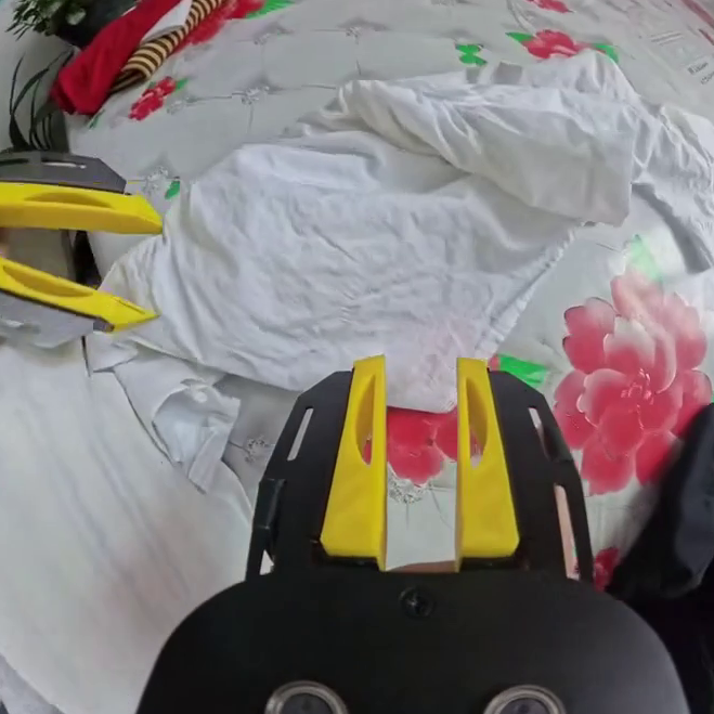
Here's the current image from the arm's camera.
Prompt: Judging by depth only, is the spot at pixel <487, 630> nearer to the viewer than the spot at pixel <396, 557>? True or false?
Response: True

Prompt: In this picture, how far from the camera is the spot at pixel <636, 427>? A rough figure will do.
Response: 21 centimetres

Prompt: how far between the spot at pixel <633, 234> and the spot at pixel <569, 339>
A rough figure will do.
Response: 15 centimetres

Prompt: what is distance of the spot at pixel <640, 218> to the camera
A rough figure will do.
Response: 21 centimetres

